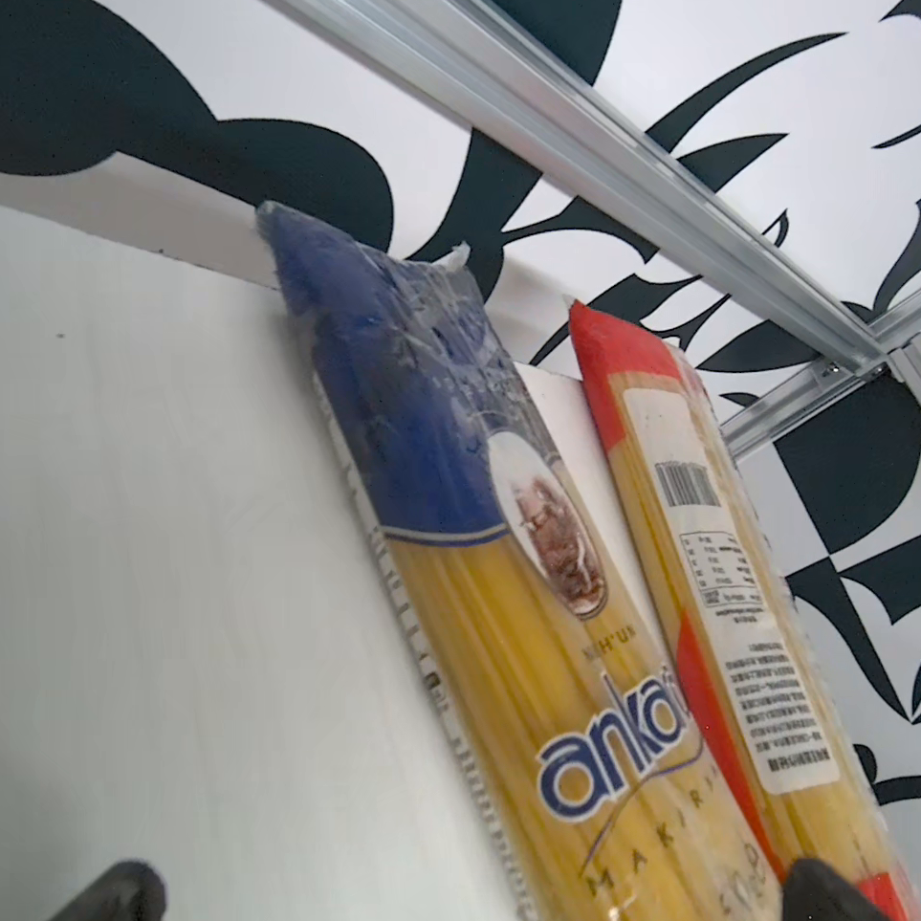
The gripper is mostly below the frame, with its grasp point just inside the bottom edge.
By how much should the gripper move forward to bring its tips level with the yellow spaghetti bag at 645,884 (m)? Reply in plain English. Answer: Along the tool axis, the yellow spaghetti bag at 645,884 sits beyond the tool tip by 0.032m.
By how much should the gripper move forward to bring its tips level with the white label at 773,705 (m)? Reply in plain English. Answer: Along the tool axis, the white label at 773,705 sits beyond the tool tip by 0.112m.
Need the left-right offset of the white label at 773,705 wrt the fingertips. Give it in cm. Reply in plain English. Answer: In the left-right direction, the white label at 773,705 is displaced from the claw by 11.0cm right.
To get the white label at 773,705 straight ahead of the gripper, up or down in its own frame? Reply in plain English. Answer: In the gripper frame, pointing straight at the white label at 773,705 requires the gripper to move down.
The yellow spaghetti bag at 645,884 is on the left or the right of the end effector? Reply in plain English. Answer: In this image, the yellow spaghetti bag at 645,884 sits on the gripper's right.
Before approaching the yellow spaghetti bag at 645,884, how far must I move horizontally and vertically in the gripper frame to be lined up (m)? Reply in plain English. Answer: The in-plane displacement from the gripper axis to the yellow spaghetti bag at 645,884 amounts to 0.042m right and 0.040m down.
